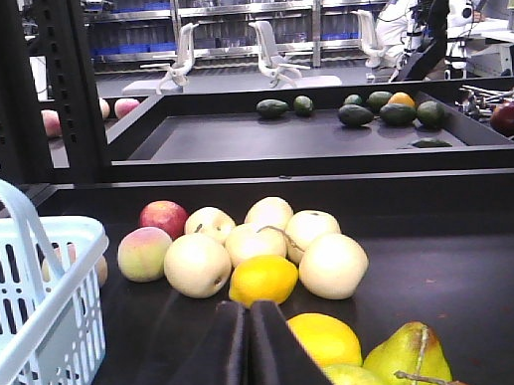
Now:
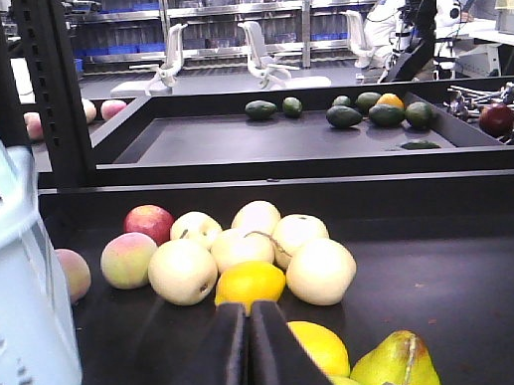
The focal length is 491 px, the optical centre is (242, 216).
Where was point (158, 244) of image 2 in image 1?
[173, 238]
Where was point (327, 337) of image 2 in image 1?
[340, 329]
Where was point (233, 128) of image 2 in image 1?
[245, 126]
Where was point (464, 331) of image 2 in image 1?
[475, 325]
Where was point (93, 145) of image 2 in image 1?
[109, 142]
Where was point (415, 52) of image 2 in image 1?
[426, 51]
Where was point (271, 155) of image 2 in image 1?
[283, 153]
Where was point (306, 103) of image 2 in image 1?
[317, 102]
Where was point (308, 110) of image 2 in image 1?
[319, 109]
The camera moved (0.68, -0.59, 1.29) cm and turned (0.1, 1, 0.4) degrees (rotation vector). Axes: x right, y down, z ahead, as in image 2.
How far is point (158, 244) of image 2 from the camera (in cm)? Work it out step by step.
Match in image 1: (173, 238)
Lens distortion: small
Corrected for the turn = (173, 238) rotated by (-0.1, -1, -0.4) degrees = (164, 239)
Shift in x = 164 - 158 = 6 px, too small to triangulate
Estimated depth ~ 73.2 cm
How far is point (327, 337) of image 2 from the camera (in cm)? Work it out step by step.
Match in image 1: (340, 329)
Lens distortion: small
Corrected for the turn = (340, 329) rotated by (-0.1, -1, -0.4) degrees = (332, 329)
Shift in y = 329 - 337 = -8 px, too small to triangulate
Estimated depth ~ 46.3 cm
